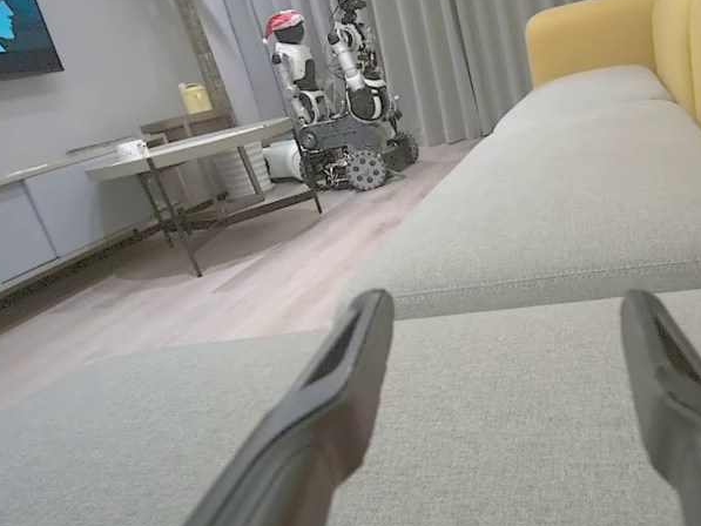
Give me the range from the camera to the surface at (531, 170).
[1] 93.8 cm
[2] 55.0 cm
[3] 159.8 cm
[1]
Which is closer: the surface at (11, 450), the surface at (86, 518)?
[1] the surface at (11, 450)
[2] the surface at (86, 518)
[2]
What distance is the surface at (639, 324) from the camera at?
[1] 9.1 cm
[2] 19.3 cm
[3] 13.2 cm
[1]
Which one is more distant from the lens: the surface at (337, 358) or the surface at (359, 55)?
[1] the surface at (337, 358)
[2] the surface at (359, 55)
[2]
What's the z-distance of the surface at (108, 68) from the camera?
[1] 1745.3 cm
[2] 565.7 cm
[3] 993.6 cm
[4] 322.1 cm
[4]
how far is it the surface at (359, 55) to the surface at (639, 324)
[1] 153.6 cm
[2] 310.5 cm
[2]
